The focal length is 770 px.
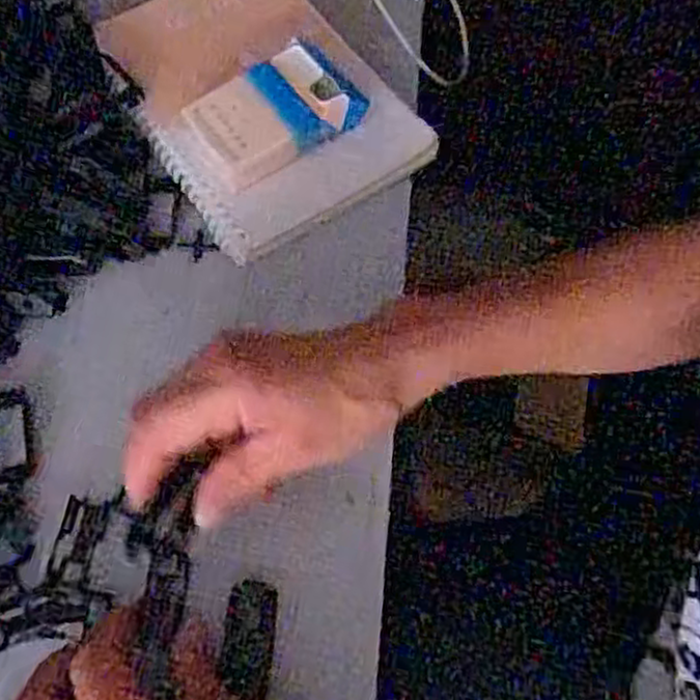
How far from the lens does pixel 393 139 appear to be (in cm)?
45.2

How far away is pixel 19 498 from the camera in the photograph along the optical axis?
37.8cm

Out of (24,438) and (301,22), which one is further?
(301,22)

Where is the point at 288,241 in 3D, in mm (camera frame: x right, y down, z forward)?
(-37, -64, 434)

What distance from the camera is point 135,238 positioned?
427 mm

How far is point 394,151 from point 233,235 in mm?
109

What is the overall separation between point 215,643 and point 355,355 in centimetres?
14.0

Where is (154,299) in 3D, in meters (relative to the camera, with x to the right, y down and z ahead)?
(-0.111, -0.029, 0.422)

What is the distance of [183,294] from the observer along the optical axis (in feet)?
1.397

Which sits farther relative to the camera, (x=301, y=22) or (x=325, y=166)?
(x=301, y=22)

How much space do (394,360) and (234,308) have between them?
12.7 centimetres

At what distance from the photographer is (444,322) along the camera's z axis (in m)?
0.359

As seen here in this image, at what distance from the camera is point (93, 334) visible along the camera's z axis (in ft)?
1.339

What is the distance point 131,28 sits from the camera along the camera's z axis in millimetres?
477

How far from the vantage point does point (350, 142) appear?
446 millimetres

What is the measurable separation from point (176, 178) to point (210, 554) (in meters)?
0.214

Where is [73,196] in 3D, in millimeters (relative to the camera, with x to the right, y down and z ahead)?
(-163, -90, 427)

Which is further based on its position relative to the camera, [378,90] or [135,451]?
[378,90]

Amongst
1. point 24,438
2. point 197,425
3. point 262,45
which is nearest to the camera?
point 197,425

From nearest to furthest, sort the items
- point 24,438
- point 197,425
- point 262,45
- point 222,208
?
point 197,425
point 24,438
point 222,208
point 262,45

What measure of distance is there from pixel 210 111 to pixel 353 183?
9.4cm

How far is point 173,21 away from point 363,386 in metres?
0.311

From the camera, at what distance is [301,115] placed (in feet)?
1.436
